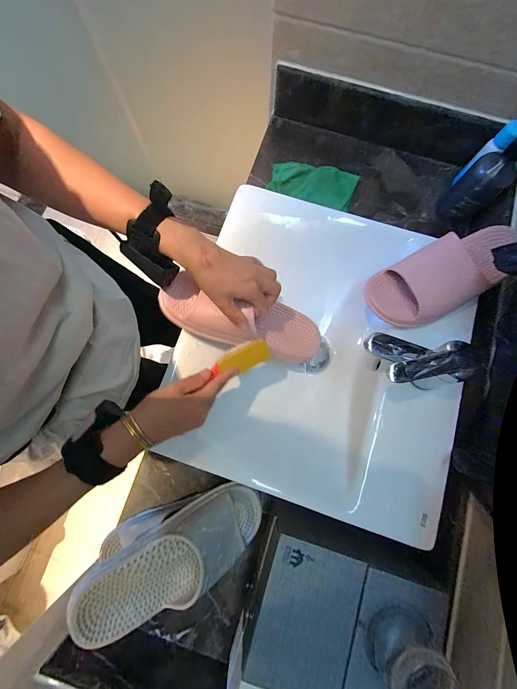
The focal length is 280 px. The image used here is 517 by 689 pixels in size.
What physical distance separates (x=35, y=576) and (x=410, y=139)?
6.539ft

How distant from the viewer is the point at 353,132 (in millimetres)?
656

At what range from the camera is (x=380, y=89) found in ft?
1.855

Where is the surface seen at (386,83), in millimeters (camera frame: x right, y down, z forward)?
(258, -527, 554)

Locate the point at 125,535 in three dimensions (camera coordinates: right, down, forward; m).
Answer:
(-0.219, 0.313, 0.457)

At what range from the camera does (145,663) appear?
423 mm

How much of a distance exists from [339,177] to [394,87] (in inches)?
7.23

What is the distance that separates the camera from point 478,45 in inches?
18.72

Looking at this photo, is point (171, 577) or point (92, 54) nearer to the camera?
point (171, 577)

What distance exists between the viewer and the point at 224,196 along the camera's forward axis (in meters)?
1.177

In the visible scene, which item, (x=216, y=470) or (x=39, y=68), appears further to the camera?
(x=39, y=68)

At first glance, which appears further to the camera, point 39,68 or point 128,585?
point 39,68

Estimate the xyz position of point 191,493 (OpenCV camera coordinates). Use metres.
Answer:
(-0.122, 0.269, 0.505)

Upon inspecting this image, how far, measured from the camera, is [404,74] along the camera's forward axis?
21.05 inches

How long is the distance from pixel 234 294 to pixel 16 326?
0.202m

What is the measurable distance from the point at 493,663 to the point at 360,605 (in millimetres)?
142

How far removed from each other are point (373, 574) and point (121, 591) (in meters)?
0.333

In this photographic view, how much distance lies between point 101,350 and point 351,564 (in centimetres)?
43.3

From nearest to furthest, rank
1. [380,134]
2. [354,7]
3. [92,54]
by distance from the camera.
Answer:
[354,7]
[380,134]
[92,54]

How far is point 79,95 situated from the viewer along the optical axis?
0.930m

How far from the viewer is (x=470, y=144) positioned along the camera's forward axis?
1.983 ft

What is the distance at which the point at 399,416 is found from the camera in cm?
42.0

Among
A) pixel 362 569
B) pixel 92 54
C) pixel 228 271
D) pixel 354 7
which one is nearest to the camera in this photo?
pixel 228 271
